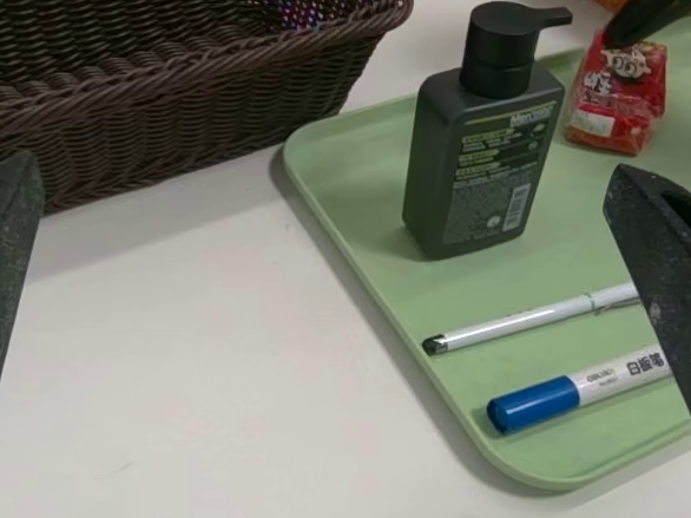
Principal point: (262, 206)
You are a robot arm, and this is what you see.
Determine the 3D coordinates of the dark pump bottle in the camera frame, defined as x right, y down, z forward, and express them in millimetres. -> (102, -48, 349)
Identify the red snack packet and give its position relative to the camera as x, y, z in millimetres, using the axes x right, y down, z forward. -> (222, -71, 474)
